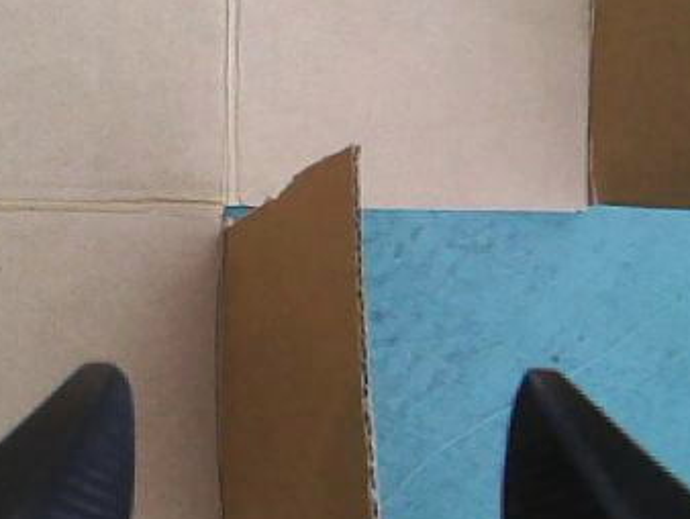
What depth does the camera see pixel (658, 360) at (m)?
0.290 m.
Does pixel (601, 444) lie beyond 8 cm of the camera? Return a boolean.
True
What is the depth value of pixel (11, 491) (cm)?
8.9 cm.
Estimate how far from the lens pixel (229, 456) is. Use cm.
25.9 cm.
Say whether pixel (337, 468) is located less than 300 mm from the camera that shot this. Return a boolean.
True
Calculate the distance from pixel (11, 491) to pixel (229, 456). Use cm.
17.2 cm.
